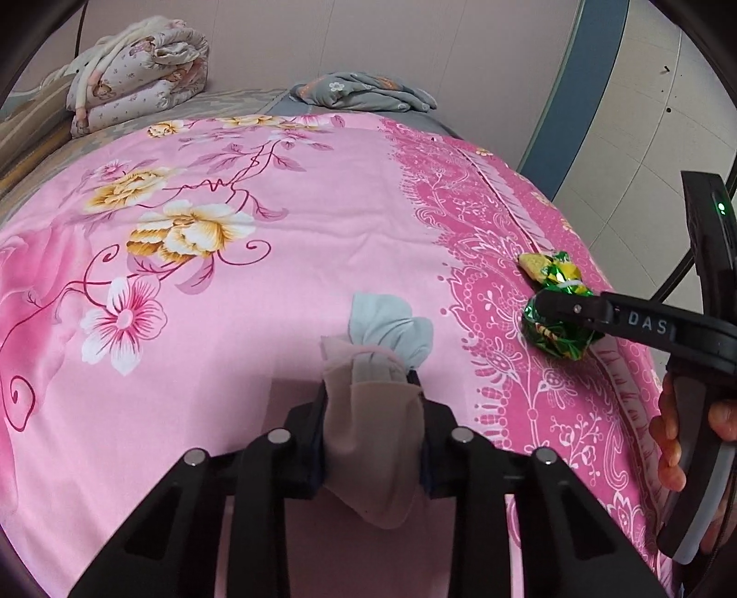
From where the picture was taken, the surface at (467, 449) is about 7.0 centimetres away.
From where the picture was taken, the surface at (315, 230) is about 18.7 centimetres away.
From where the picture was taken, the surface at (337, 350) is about 12.2 centimetres away.
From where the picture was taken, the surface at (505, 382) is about 13.7 centimetres away.
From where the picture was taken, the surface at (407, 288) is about 16.7 centimetres away.
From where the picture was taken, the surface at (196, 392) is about 10.5 centimetres away.
